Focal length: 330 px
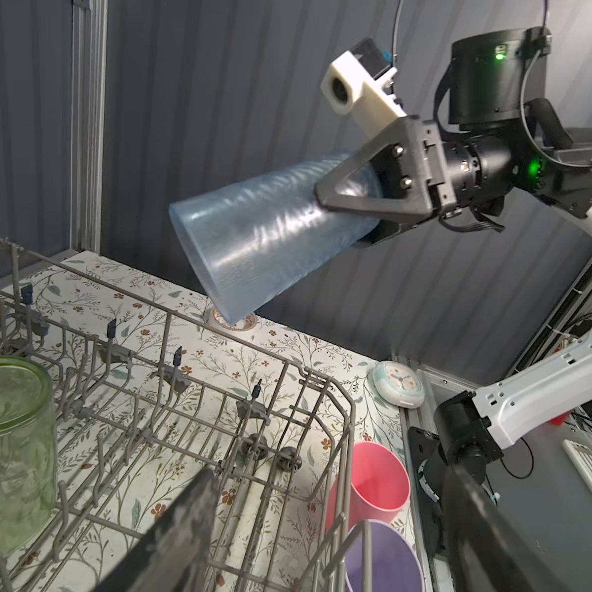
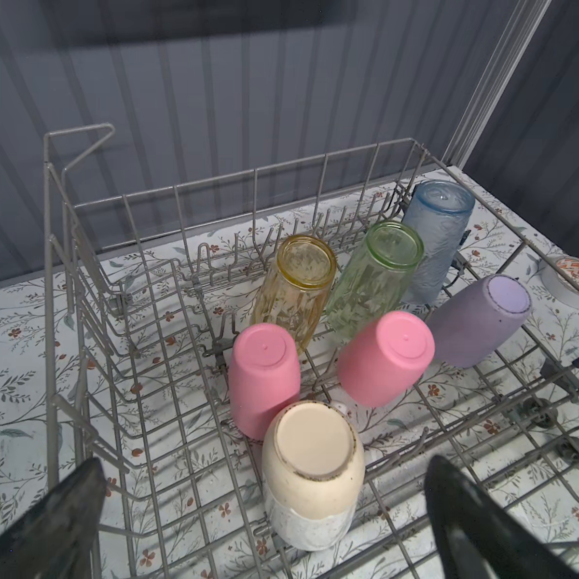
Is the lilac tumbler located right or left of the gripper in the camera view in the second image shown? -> right
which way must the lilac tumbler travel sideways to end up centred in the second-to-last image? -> left
